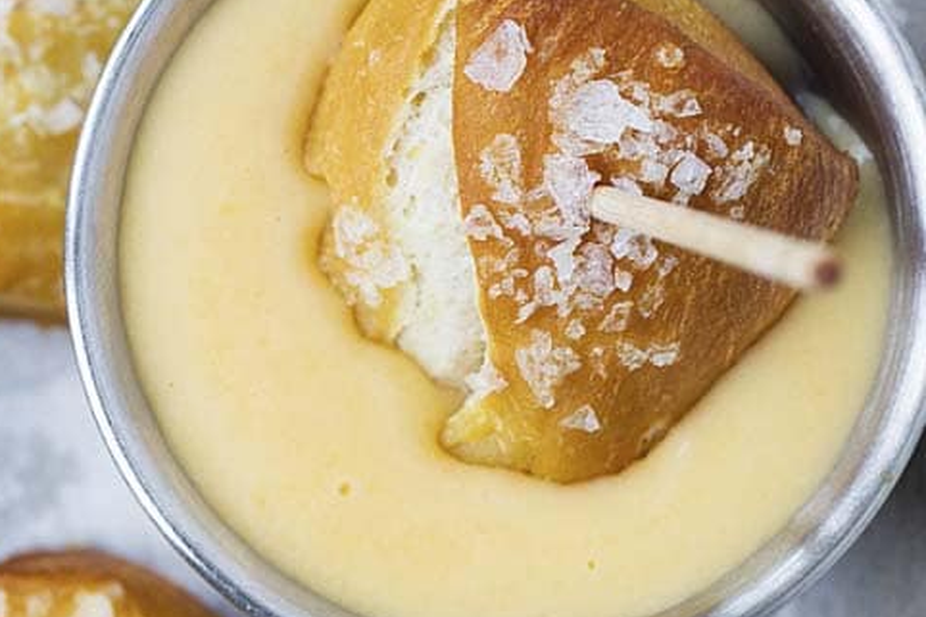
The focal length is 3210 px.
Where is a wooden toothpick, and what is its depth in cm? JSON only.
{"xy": [721, 239], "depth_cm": 23.7}
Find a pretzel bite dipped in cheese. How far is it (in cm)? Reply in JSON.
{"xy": [525, 166], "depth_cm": 25.8}
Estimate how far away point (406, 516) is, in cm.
27.4
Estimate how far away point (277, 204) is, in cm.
27.6
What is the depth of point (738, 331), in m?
0.268
